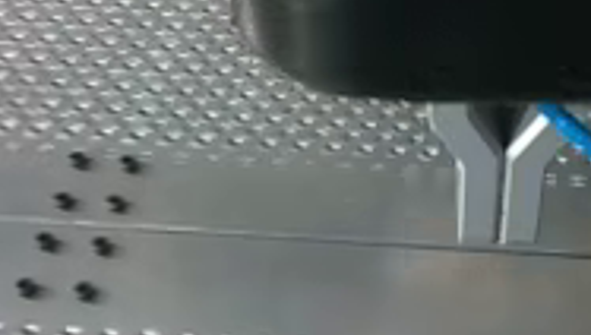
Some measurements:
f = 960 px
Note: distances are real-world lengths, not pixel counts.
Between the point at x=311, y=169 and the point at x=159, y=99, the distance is 4 in.
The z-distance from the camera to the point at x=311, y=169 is 23 in.
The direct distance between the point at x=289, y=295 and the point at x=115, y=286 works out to 4 in.
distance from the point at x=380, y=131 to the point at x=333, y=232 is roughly 3 in
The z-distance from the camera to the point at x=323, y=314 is 20 in.
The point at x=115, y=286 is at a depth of 21 in.
